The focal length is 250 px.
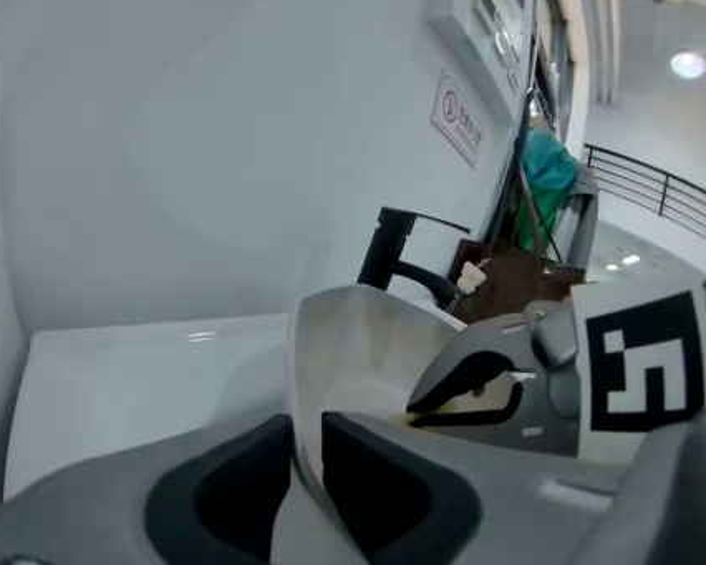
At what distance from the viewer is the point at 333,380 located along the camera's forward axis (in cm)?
22.3

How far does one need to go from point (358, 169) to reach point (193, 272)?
26.5 centimetres

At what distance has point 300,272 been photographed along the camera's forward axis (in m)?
0.347

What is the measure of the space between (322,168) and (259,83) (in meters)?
0.127

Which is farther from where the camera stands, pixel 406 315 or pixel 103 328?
pixel 406 315

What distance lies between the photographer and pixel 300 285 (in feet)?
1.170

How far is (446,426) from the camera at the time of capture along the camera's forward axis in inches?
6.60

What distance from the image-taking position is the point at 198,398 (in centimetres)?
15.2

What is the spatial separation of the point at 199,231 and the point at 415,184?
381 mm

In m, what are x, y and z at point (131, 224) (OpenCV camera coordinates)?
(-0.200, -0.058, 0.174)

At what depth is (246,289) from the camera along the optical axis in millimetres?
293

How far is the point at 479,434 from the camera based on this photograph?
0.151 metres

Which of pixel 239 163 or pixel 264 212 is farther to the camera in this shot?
pixel 264 212

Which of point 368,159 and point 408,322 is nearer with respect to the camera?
point 408,322

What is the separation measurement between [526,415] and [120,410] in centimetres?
26.3

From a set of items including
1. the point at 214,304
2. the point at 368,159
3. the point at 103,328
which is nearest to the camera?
the point at 103,328

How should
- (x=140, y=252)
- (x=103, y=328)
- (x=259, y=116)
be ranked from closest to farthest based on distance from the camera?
(x=103, y=328)
(x=140, y=252)
(x=259, y=116)

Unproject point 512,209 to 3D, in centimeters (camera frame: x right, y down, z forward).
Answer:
(47.3, -21.4, 68.7)

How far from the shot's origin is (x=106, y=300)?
6.84 inches

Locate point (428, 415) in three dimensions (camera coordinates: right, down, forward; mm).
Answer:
(64, 107, 190)

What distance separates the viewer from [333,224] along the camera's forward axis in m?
0.358

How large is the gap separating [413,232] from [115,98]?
50.2cm

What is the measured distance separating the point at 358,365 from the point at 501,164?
2.397 feet
